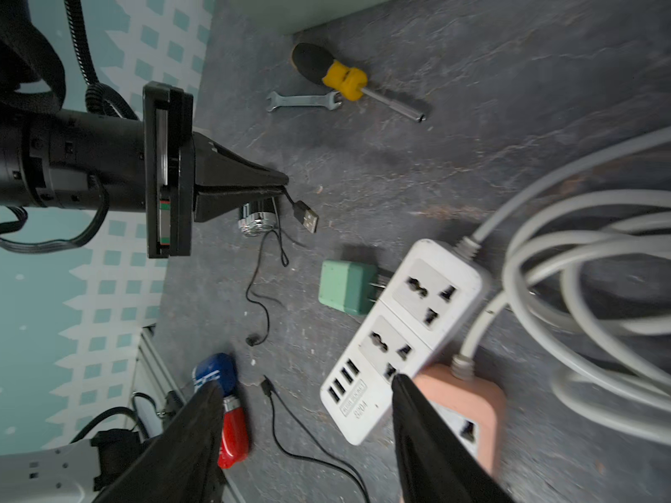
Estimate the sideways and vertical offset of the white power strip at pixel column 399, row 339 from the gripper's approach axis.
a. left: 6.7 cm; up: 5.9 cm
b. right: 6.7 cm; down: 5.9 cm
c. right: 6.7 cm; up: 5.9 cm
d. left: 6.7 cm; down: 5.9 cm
b. right: 6.7 cm; down: 5.9 cm
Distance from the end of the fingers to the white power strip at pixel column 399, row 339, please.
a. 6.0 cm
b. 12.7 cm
b. 12.7 cm
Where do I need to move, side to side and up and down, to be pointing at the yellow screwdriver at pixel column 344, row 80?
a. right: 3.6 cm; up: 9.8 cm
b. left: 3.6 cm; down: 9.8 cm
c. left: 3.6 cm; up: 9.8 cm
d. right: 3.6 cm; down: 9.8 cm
a. right: 3.6 cm; up: 9.8 cm
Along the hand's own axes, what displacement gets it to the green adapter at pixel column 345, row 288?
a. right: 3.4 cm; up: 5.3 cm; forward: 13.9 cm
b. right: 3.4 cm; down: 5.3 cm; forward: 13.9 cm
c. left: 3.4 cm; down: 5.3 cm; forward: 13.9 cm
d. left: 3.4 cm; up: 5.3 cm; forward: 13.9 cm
b. right: 3.4 cm; down: 5.3 cm; forward: 13.9 cm
